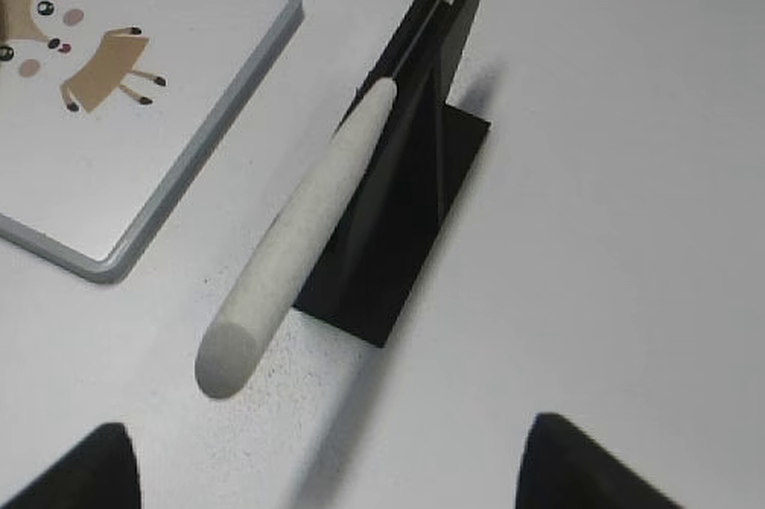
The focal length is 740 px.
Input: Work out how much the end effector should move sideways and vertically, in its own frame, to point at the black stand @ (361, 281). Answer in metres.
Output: right by 0.018 and down by 0.067
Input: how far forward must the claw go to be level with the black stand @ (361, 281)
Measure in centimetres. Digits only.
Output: 25.9
